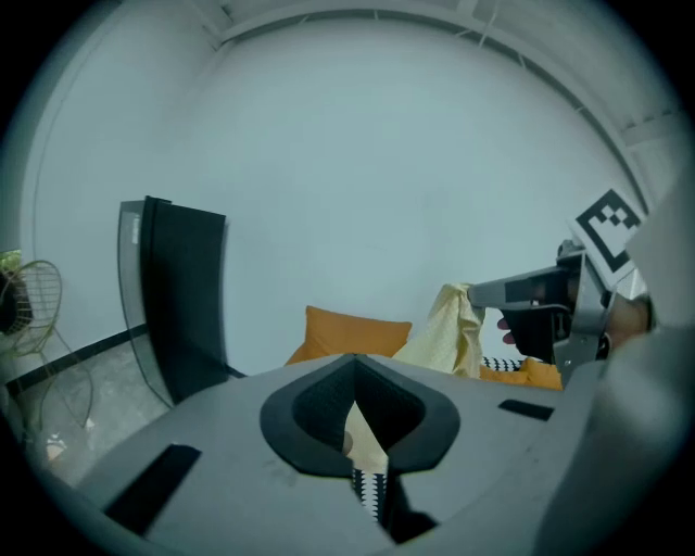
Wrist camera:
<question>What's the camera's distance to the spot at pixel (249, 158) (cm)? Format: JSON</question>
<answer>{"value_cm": 59.7}</answer>
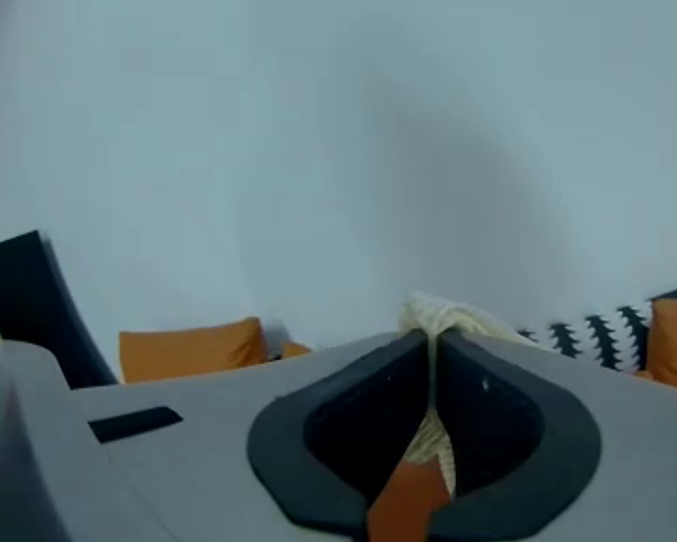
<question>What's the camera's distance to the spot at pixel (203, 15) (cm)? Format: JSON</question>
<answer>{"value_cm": 35.6}</answer>
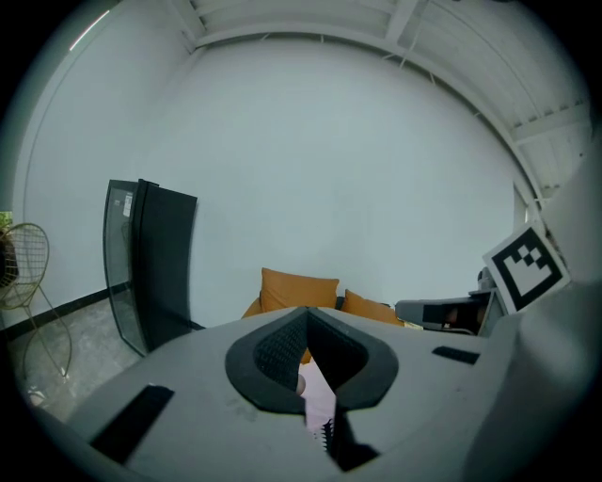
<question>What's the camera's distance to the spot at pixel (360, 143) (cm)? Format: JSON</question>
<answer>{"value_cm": 69.4}</answer>
